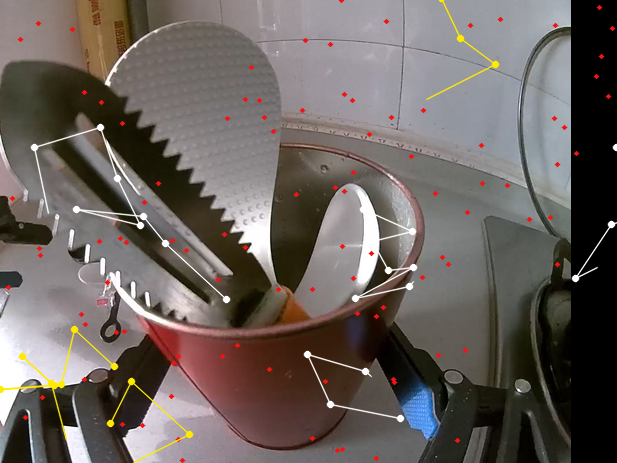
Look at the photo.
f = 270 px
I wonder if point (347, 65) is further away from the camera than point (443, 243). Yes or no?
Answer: yes
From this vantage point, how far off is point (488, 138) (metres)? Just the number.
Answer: 0.283
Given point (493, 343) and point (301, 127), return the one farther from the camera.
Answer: point (301, 127)
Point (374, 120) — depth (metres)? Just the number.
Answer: 0.365
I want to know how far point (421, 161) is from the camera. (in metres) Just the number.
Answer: 0.343
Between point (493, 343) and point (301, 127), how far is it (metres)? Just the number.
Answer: 0.390
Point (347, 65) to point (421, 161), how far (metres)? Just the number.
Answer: 0.174
